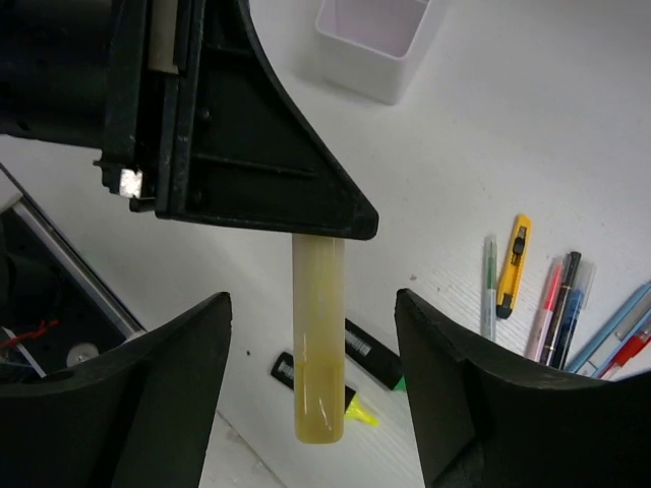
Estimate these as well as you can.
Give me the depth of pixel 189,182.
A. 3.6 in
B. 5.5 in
B
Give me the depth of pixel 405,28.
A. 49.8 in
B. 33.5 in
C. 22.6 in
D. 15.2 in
D
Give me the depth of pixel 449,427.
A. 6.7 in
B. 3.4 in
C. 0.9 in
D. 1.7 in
B
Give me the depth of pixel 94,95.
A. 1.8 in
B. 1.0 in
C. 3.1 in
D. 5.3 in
D
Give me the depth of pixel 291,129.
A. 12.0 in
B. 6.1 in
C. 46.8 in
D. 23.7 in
B
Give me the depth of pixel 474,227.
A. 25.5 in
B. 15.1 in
B
